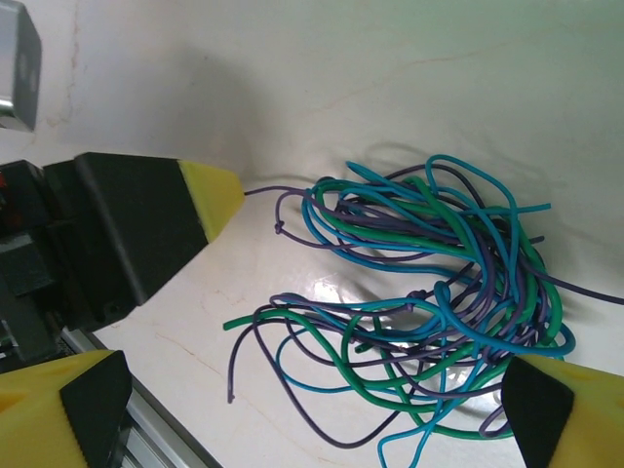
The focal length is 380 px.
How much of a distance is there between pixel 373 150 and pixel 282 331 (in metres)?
0.103

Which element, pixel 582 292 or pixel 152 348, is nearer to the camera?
pixel 582 292

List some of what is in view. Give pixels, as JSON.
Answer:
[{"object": "cables", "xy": [429, 292]}]

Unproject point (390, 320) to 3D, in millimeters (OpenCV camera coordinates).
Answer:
(35, 38, 168)

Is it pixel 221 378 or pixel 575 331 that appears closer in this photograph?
pixel 575 331

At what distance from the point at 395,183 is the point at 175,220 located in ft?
0.292

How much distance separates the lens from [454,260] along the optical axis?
15.2 cm

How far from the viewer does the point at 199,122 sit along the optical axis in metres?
0.220

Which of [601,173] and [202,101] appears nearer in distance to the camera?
[601,173]

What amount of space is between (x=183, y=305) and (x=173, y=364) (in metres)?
0.044

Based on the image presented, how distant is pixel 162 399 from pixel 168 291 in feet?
0.262

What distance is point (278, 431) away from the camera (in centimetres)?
21.1

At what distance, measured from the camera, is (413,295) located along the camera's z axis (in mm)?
159

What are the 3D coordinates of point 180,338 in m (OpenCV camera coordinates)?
(-0.084, 0.068, 0.247)

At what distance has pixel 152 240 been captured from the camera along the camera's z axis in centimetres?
14.2

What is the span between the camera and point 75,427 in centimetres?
7.6

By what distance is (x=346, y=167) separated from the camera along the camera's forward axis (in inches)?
6.83

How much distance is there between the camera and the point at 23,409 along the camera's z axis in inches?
2.53
